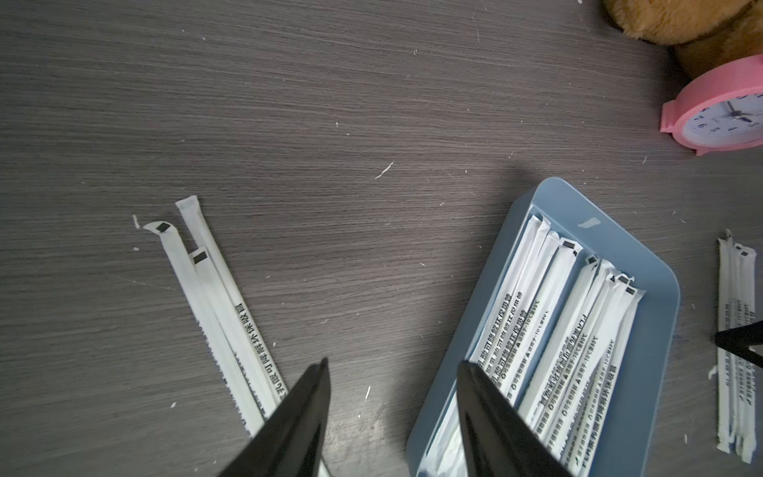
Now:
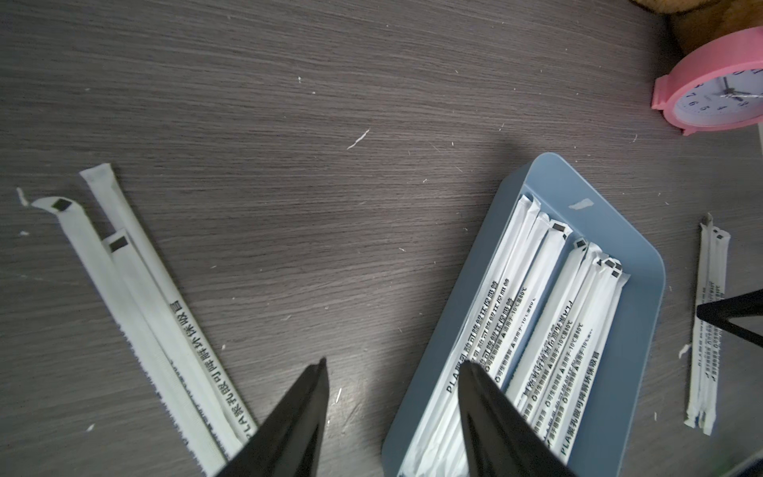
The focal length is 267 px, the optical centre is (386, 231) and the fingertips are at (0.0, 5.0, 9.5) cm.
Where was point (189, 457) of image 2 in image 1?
[246, 436]
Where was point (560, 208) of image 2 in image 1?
[570, 226]
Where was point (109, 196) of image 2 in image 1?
[195, 220]
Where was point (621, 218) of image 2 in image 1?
[630, 236]
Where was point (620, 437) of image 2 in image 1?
[639, 454]
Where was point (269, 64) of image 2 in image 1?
[313, 114]
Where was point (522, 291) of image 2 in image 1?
[535, 303]
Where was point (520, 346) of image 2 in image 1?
[535, 356]
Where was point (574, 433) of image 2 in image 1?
[594, 446]
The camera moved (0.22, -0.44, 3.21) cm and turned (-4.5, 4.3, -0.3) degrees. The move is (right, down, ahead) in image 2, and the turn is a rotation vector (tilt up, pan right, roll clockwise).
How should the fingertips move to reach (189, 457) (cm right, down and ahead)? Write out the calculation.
In image 1: (246, 436)
Lens distortion: small
With the camera's turn undone = (246, 436) rotated by (4.5, -4.3, 0.3) degrees = (227, 411)
Shift in y = 411 - 457 = -46 px
Pixels from centre = 411 - 231 = 180 px
Depth = (focal length · move down - pixels from centre · move ahead) / shift = (267 · (-0.44) - 180 · 3.21) / (-46) = (-117.48 - 577.8) / (-46) = -695.28 / (-46) = 15.1 cm
Right of the camera ≈ -11.2 cm
Down from the camera ≈ 12.0 cm
Offset = (right, down, depth) - fingertips = (-11.2, 12.0, 15.1) - (0.0, 5.0, 9.5) = (-11.2, 7.0, 5.6) cm
Between the fingers? no
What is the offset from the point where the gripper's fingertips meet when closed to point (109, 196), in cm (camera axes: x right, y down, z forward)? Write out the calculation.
In image 1: (195, 220)
Lens distortion: small
With the camera's turn undone = (195, 220) rotated by (4.5, -4.3, 0.3) degrees = (162, 196)
Shift in x = 162 - 109 = 53 px
Pixels from centre = 162 - 386 = -224 px
Depth = (focal length · move right - pixels from centre · move ahead) / shift = (267 · 0.22 - (-224) · 3.21) / 53 = (58.74 - (-719.04)) / 53 = 777.78 / 53 = 14.7 cm
Right of the camera = (x - centre x) · depth / focal length = (109 - 386) · 14.7 / 267 = -15.3 cm
Down from the camera = (y - centre y) · depth / focal length = (196 - 231) · 14.7 / 267 = -1.9 cm
Offset = (right, down, depth) - fingertips = (-15.3, -1.9, 14.7) - (0.0, 5.0, 9.5) = (-15.3, -6.9, 5.2) cm
Between the fingers? no
